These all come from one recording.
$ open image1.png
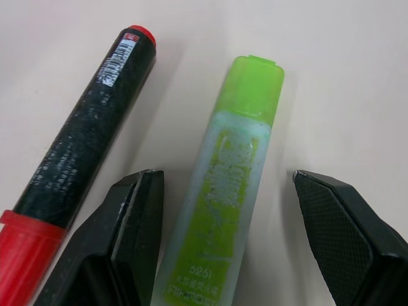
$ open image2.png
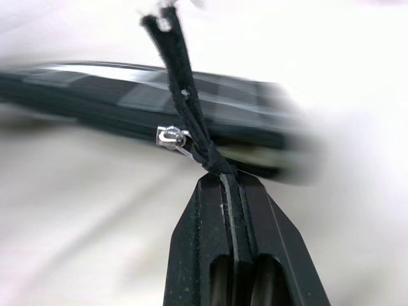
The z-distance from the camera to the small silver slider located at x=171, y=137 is 9.3 cm.
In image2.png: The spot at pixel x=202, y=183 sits 7.6 cm from the camera.
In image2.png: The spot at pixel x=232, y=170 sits 8.0 cm from the camera.
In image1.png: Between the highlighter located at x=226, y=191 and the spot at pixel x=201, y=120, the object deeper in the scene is the spot at pixel x=201, y=120.
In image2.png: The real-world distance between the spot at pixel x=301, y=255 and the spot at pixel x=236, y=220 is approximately 1.7 cm.
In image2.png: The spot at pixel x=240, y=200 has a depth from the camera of 7.0 cm.
